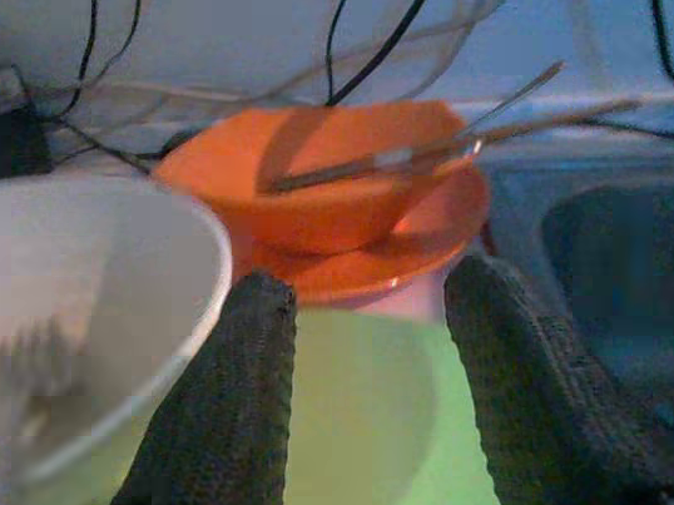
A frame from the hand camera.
What's the depth of point (580, 360) in this frame?
It's about 6.6 centimeters away.
Is point (147, 450) more distant from the camera than 10 centimeters?
No
I'd like the distance from the camera to the bowl located at (70, 295).
It's about 20.4 centimeters away.
Give the depth of point (137, 33) relative to the camera.
It's 46.9 centimeters away.
please estimate depth for point (196, 422)
Around 6.1 centimeters.
Is point (356, 323) in front of point (320, 135), as seen from the camera?
Yes
Point (342, 265): more than 10 centimeters from the lens or not?
Yes
Length of the straight line joining point (320, 135) and the bowl located at (70, 295)?
The distance is about 22.6 centimeters.
